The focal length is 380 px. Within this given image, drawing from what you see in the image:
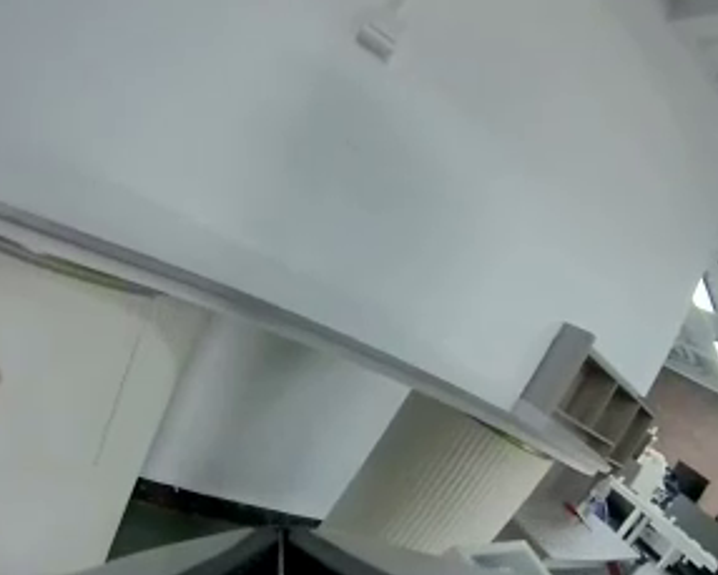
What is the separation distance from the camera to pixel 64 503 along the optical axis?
32.1cm

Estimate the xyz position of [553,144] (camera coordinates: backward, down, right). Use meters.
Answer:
(-1.130, -0.441, 0.600)

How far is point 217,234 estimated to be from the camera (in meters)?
0.789

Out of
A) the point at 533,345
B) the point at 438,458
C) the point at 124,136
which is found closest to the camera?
the point at 438,458

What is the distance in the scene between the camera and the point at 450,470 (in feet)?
1.860

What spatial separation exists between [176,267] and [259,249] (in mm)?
595

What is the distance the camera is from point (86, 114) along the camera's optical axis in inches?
24.58

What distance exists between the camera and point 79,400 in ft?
0.994

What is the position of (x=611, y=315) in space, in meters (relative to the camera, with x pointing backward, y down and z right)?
(-1.437, 0.084, 1.009)

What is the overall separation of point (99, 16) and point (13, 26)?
0.613 ft

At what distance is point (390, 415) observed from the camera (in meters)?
1.092

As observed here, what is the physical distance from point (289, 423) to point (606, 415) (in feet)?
4.537

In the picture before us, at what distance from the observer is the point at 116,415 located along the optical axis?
0.344 meters

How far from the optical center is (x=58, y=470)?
30.6cm

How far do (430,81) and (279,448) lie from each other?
1.037 m

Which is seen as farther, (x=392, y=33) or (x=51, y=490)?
(x=392, y=33)

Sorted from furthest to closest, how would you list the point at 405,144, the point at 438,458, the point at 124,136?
1. the point at 405,144
2. the point at 124,136
3. the point at 438,458

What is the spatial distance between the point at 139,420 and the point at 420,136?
87.6cm

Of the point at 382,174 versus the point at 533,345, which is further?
the point at 533,345

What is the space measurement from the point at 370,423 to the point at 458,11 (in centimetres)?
115.0

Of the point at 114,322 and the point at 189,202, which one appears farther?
the point at 189,202

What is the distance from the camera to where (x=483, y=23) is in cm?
95.2

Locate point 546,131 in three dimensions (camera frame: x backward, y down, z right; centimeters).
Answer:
(-110.6, -46.9, 56.6)
